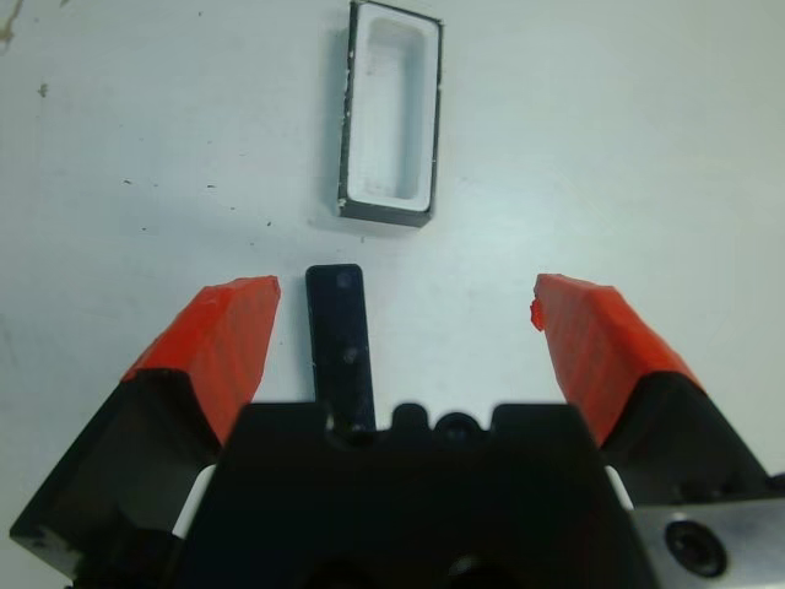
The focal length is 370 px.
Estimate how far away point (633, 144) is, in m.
0.240
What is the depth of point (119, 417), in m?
0.063
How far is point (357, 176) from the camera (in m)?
0.175
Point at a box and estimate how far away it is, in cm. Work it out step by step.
Pixel: (389, 113)
Edge pixels: (343, 111), (439, 116)
Size in the image = sqrt((439 - 343)^2 + (116 - 111)^2) = 96 px
Actual size: about 4.7 cm
Distance = focal length * actual size / size in the image = 370 * 4.7 / 96 = 18.1 cm
